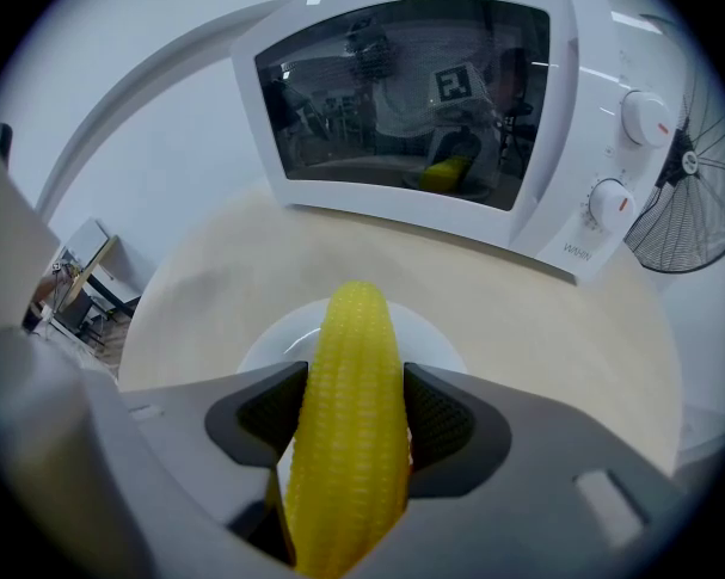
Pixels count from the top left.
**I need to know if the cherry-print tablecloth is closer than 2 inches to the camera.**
I'd need a view that shows the cherry-print tablecloth, and this one doesn't.

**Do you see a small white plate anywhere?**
Yes

